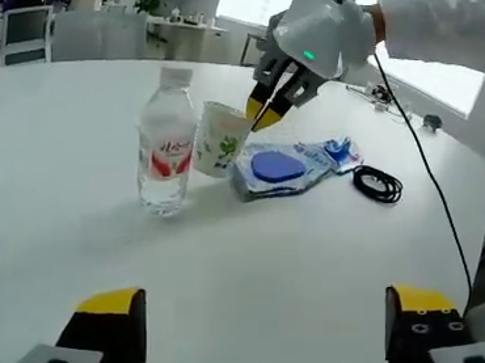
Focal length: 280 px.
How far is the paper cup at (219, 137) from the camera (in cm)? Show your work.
Real span ≈ 8.5 cm
Edges: (208, 173), (230, 107)
Span in the image = √((230 - 208)² + (173 - 107)²) = 70 px
Distance = focal length · real span / span in the image = 280 · 8.5 / 70 = 34.0 cm
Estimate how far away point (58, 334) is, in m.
0.149
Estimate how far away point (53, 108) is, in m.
0.448
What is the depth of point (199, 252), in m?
0.286
